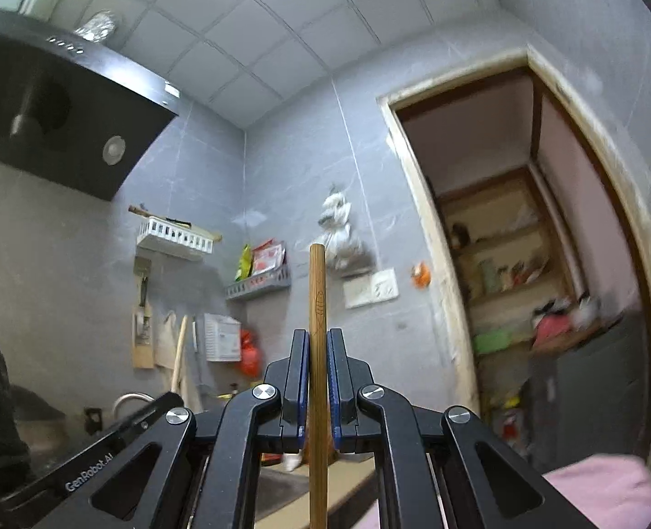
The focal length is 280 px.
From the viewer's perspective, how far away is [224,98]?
4.005 feet

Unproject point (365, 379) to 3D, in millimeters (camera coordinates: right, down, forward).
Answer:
(14, 39, 90)

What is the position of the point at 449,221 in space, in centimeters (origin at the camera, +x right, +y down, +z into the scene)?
(99.1, -34.3, 206.4)

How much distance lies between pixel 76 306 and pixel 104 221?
288 mm

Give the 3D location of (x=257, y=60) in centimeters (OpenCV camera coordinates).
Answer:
(-30.9, -96.5, 103.7)

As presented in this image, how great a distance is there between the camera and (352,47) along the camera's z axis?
3.403 ft

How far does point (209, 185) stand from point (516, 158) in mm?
2120

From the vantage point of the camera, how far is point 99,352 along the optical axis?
56.3 centimetres

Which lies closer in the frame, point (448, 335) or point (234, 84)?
point (448, 335)

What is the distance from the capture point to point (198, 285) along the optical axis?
0.950 m

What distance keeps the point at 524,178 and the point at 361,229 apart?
1693 mm

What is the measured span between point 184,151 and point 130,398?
3.278 feet

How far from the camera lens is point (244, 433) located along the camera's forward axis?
0.203 ft

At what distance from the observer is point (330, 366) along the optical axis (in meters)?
0.096

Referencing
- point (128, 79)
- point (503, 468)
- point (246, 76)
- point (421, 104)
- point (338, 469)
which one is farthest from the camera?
point (246, 76)

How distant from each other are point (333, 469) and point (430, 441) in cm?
73.7

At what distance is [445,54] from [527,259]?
59.77 inches

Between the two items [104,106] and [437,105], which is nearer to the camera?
[104,106]

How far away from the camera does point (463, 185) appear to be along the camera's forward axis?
193.2 cm

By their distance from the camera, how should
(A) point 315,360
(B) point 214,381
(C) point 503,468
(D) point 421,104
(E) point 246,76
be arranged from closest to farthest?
(C) point 503,468 < (A) point 315,360 < (B) point 214,381 < (D) point 421,104 < (E) point 246,76

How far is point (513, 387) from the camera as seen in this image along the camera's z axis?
4.930ft

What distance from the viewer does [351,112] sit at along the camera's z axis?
1.058 metres

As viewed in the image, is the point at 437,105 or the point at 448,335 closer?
the point at 448,335
